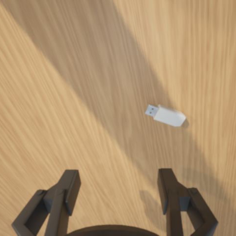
How far does the hand need to go straight ahead to be even with the plug? Give it in centimetres. Leave out the unit.
Answer:
5.8
To get my fingers lined up with the plug, which way and how far do I move sideways? Give it in centimetres.
Answer:
5.1 to the right
How much do I need to move up or down, in my own frame, to center the gripper on the plug? Give it in centimetres.
Answer:
3.2 up
